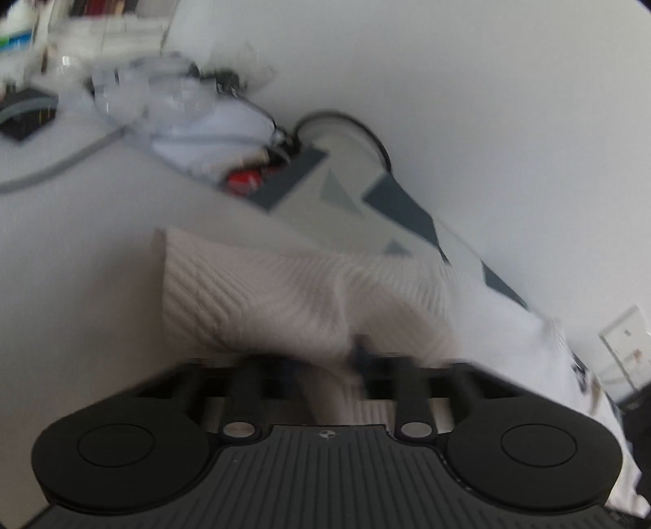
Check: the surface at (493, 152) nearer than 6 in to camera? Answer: no
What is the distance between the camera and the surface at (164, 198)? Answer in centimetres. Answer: around 20.6 cm
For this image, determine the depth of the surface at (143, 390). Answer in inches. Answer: around 2.8 in
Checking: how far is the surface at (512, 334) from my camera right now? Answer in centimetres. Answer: around 29.9 cm
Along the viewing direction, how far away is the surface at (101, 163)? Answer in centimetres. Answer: around 18.6 cm
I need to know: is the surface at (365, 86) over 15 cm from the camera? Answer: yes
